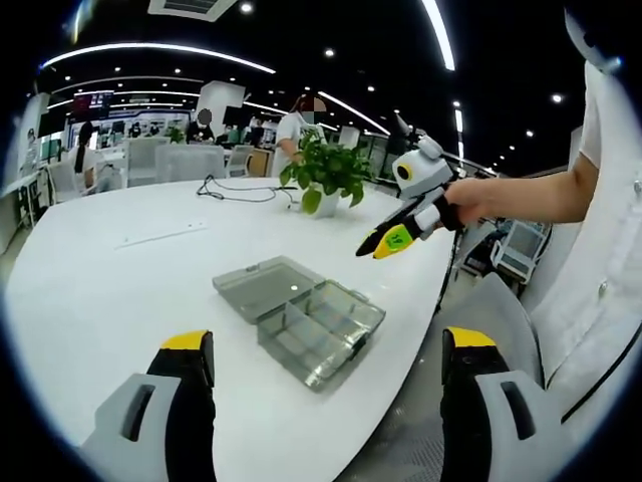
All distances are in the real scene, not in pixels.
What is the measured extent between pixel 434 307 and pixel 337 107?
582.9cm

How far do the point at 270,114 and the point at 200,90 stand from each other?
7.496ft

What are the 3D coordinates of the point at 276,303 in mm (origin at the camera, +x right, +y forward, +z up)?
(-72, 296, -94)

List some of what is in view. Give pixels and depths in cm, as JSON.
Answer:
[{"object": "white pot", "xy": [326, 204], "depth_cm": 77.9}]

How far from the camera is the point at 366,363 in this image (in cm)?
26.0

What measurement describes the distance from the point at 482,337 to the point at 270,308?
26.2cm

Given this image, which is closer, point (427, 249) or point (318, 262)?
point (318, 262)

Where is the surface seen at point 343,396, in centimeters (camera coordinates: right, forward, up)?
(2.3, 20.5, -19.0)

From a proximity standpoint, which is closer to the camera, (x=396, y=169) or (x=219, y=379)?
(x=219, y=379)

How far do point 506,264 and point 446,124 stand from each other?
396.9 cm

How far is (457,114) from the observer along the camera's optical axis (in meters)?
3.304

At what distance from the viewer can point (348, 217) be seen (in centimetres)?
88.6

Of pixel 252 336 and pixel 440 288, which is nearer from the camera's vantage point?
pixel 252 336

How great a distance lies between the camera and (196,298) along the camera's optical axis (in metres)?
0.288

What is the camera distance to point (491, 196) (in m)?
0.227

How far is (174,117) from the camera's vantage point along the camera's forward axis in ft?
13.323

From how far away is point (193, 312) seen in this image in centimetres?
26.1

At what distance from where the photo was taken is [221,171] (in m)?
1.125
